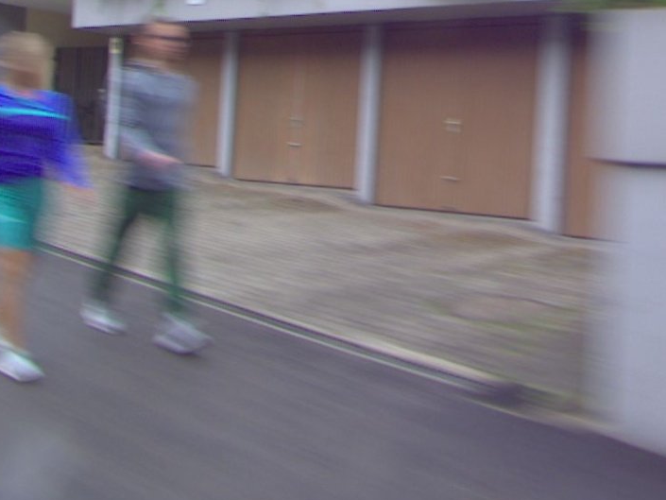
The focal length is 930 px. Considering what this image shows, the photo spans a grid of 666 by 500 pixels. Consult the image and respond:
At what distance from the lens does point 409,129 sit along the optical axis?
12490 mm

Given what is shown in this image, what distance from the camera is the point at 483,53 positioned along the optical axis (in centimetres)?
1166

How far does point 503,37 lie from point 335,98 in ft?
9.87

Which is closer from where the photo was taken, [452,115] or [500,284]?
[500,284]

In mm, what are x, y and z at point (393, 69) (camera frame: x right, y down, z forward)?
(805, -2360, 12740)

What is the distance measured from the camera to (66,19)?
20213 mm

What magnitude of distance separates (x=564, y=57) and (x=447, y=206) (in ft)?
8.31

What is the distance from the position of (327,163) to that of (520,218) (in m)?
3.43

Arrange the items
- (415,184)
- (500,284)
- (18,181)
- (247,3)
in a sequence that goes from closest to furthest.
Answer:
(18,181)
(500,284)
(415,184)
(247,3)

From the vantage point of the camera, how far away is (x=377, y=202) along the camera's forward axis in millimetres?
12975

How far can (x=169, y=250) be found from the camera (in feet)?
18.7

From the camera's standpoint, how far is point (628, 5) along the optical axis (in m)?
4.31

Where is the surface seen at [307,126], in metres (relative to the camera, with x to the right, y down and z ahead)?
(-0.34, -1.72, 13.90)

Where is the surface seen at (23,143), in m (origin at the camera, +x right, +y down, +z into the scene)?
(-1.55, -0.54, 5.27)

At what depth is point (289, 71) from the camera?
14179mm

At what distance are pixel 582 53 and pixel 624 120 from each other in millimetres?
6947

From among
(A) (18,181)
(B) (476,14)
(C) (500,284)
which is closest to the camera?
(A) (18,181)

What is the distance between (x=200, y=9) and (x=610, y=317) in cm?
952

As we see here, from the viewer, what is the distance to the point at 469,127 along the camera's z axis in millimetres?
11831

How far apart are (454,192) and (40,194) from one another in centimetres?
733

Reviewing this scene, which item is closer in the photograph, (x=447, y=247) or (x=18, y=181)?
(x=18, y=181)

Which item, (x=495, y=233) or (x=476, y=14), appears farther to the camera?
(x=476, y=14)

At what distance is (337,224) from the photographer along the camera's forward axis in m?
11.0
